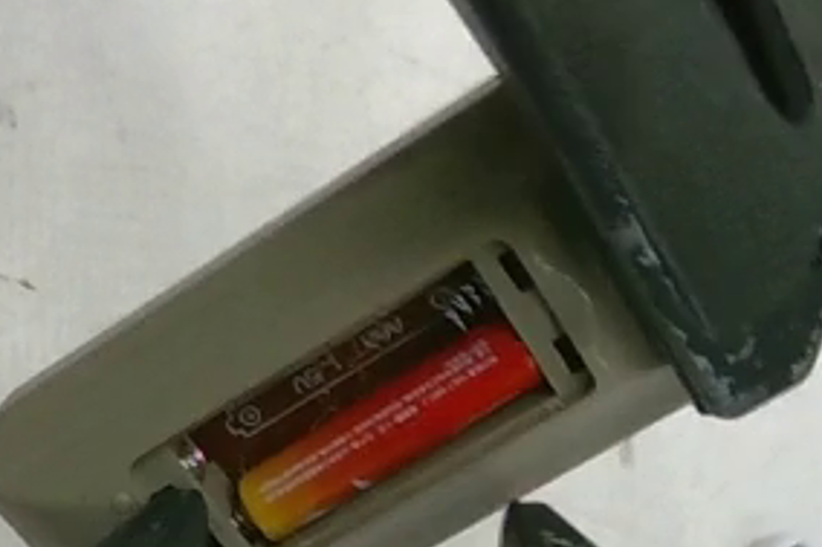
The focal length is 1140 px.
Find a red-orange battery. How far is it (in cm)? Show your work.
Pixel: (481, 371)
Endpoints: (243, 514), (525, 348)
Span in the image = √((525 − 243)² + (514 − 348)²) = 327 px
Real span ≈ 4.1 cm
Distance from the camera = focal length × real span / span in the image = 1140 × 4.1 / 327 = 14.3 cm
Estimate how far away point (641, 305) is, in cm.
12.8
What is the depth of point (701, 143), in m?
0.118
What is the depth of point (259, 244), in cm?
13.6
